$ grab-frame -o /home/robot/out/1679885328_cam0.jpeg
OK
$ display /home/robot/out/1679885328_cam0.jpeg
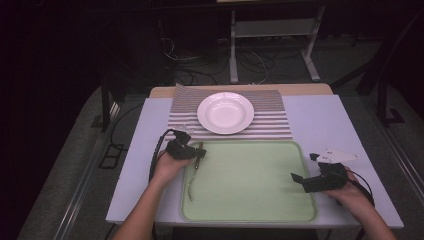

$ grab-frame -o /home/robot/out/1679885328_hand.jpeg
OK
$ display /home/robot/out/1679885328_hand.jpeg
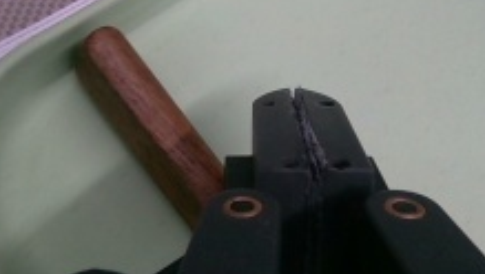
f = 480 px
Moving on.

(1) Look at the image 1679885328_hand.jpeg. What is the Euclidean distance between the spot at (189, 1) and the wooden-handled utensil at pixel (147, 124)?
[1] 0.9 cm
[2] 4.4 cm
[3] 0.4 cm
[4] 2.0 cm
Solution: 2
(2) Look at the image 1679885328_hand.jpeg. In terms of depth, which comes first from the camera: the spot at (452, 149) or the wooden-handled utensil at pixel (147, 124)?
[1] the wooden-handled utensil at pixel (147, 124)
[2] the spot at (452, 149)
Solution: 1
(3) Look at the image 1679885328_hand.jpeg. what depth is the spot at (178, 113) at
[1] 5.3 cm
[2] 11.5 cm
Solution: 2
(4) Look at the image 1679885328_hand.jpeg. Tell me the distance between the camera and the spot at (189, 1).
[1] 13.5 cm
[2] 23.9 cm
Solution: 1
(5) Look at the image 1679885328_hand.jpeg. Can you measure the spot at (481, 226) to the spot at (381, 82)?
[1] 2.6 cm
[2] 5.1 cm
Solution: 2
